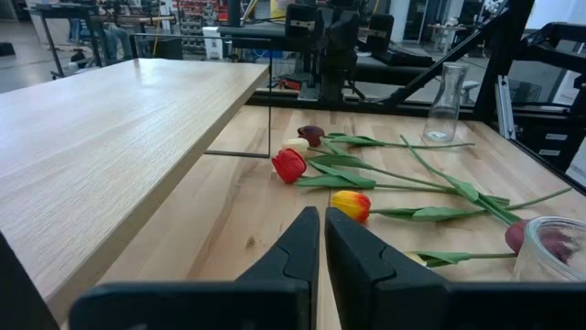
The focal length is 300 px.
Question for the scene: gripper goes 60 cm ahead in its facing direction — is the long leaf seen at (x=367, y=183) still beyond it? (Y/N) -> N
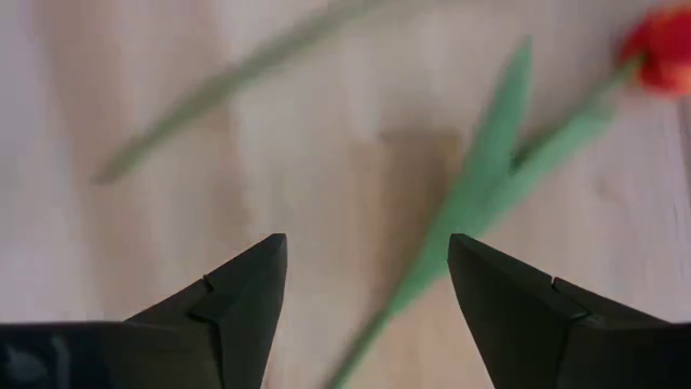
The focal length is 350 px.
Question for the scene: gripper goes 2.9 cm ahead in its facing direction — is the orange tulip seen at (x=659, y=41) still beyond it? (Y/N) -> Y
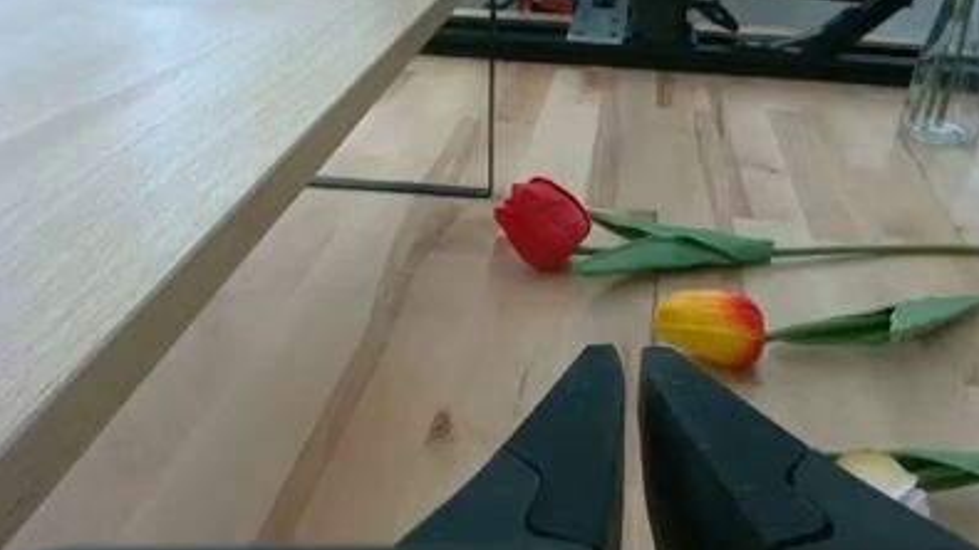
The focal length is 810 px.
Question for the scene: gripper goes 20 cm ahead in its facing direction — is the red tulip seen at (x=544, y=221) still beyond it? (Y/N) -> Y
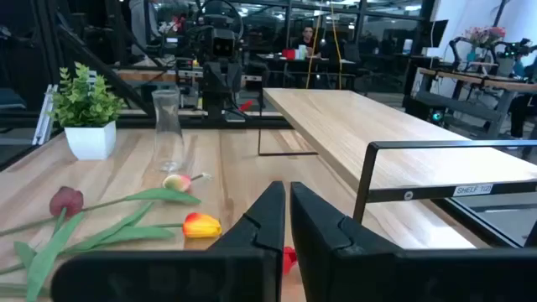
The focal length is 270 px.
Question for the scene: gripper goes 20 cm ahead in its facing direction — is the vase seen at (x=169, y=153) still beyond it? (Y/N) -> Y
